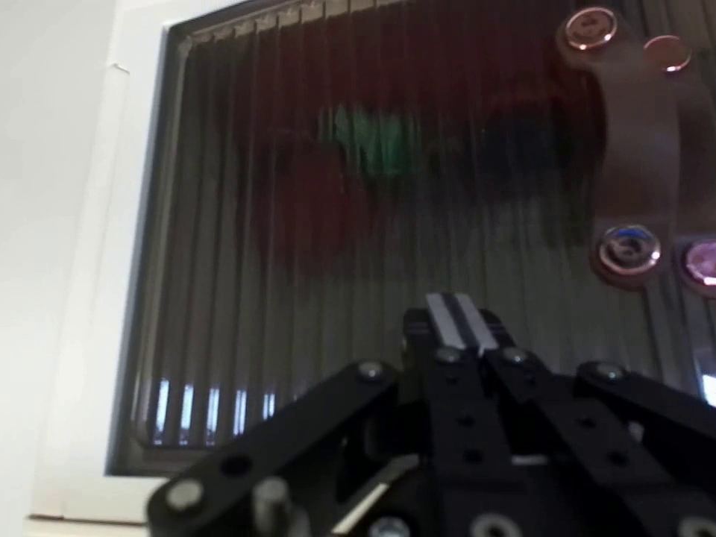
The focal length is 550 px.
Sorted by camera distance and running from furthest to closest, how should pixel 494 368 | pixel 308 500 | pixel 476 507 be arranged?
pixel 494 368, pixel 308 500, pixel 476 507

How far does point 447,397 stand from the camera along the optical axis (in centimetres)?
10.8

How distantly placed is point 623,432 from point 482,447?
26mm

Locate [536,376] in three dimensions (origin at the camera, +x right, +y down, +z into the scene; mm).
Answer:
(40, 24, 123)

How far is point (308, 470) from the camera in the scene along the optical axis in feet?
0.31

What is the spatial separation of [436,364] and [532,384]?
0.069 feet

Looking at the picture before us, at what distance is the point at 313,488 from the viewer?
97 millimetres

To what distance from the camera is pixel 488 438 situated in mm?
94

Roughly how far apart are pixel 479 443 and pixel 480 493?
0.046 ft

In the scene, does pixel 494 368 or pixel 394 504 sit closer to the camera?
pixel 394 504

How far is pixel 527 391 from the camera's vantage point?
0.12 meters

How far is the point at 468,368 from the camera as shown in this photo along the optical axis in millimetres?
125

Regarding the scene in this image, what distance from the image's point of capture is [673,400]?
11.5 centimetres

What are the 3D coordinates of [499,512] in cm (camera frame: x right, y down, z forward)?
(1.9, 3.3, 7.4)

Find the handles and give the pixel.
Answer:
[636,149]

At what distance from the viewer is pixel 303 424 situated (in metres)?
0.10

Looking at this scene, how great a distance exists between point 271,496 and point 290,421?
18 mm

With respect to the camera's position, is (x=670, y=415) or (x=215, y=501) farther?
(x=670, y=415)
